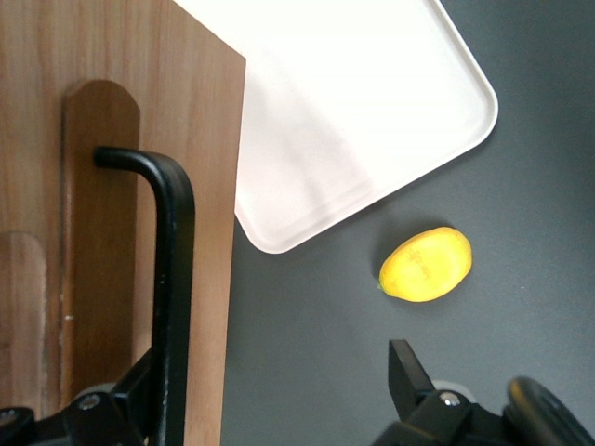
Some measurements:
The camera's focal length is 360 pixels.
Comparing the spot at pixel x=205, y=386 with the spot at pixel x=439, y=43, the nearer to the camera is the spot at pixel x=205, y=386.
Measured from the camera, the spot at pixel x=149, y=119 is 14.6 centimetres away.
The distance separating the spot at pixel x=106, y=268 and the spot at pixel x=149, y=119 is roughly 6.2 centimetres.
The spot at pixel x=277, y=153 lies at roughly 37.3 centimetres from the camera.
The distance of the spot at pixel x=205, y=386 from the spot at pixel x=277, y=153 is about 24.4 centimetres.
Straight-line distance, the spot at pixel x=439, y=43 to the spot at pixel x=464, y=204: 14.6 centimetres.
